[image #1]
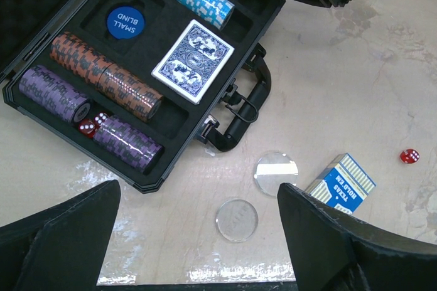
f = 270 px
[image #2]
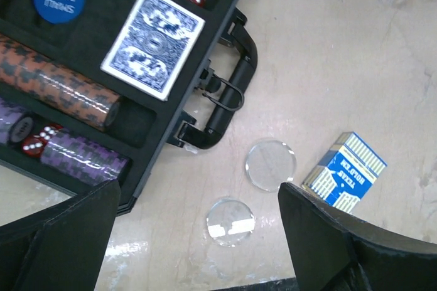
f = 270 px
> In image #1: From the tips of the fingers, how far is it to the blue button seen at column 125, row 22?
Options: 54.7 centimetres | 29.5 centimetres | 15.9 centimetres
29.5 centimetres
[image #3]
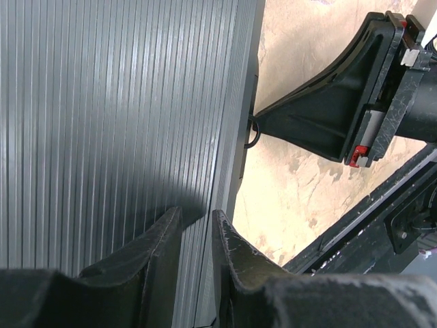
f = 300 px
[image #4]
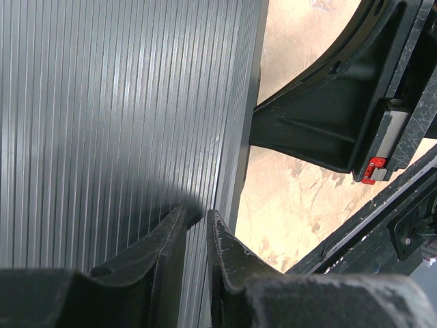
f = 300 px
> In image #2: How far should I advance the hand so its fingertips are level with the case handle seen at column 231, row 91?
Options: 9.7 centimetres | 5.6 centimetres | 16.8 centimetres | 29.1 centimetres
16.8 centimetres
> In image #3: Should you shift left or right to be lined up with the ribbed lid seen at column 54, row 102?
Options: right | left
left
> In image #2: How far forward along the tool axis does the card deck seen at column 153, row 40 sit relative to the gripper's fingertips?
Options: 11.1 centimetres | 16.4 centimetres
16.4 centimetres
